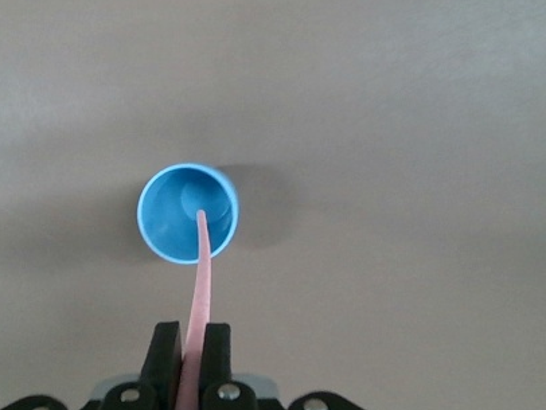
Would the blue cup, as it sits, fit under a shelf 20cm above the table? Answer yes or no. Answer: yes
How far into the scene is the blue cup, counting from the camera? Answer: 44.1cm or so.
